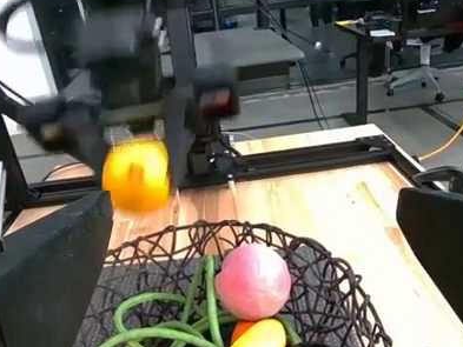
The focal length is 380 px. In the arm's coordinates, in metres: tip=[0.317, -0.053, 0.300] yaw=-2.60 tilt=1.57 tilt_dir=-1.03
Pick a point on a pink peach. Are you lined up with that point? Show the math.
Pink peach: pixel (252, 281)
Going straight down, the gripper lands: below the picture
Offset right in the picture ~ -0.002 m
Offset up in the picture ~ 0.197 m
Picture right, in the arm's axes = (cos(yaw), sin(yaw)) = (cos(-2.60), sin(-2.60)) = (-0.857, -0.516)
Picture up, in the arm's axes = (-sin(yaw), cos(yaw)) = (0.516, -0.857)
Move = offset right * picture right + offset up * picture up = -0.002 * (-0.857, -0.516) + 0.197 * (0.516, -0.857) = (0.103, -0.168) m
Goal = tip + move = (0.317, -0.053) + (0.103, -0.168) = (0.420, -0.221) m
Length of the move = sqrt(0.103**2 + (-0.168)**2) = 0.197 m
Lined up (within 0.02 m)? 0.197 >= 0.02, so no
